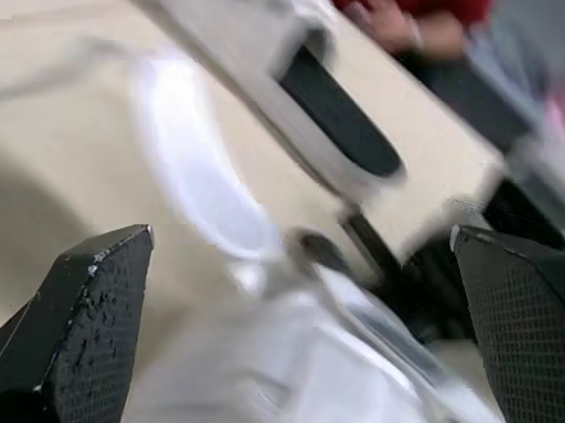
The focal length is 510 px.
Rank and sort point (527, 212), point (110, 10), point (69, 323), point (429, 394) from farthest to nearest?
point (110, 10)
point (527, 212)
point (429, 394)
point (69, 323)

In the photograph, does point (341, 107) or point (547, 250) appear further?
point (341, 107)

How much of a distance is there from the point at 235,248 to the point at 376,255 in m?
0.114

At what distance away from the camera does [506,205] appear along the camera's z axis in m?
0.209

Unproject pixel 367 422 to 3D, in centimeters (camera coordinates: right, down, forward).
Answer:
(2.0, 5.1, 12.3)

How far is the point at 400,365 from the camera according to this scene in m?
0.150

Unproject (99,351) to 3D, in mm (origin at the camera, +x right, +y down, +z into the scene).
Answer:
(-26, 20, 72)

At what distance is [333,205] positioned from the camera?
33.0cm

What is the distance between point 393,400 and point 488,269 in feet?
0.189

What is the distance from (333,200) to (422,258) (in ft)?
0.372

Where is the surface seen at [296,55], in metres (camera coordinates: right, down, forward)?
(0.011, -0.119, 0.384)

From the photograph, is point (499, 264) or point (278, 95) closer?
point (499, 264)

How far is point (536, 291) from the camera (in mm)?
77

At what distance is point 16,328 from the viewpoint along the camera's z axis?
0.063 m

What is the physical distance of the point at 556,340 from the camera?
71mm

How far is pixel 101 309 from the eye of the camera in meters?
0.073

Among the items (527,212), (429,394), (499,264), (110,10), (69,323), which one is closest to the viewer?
(69,323)

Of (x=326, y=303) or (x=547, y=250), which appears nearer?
(x=547, y=250)

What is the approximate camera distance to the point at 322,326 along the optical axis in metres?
0.148

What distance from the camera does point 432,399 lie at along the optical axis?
15.0 cm

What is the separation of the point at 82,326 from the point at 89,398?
0.011 metres

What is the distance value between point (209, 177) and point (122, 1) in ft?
0.724
